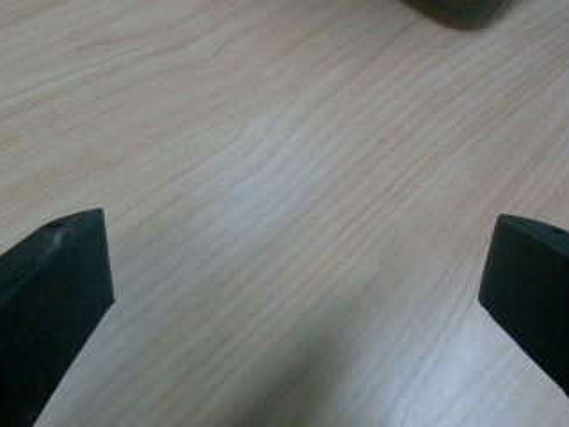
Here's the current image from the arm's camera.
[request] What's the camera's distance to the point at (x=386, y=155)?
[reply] 0.185 m
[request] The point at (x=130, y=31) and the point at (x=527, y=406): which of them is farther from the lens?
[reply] the point at (x=130, y=31)
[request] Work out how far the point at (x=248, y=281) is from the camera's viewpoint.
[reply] 0.146 m
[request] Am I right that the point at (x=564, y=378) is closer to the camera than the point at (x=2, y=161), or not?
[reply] yes
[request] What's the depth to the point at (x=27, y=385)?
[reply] 0.059 m
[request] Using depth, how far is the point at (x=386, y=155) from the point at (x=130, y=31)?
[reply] 0.152 m
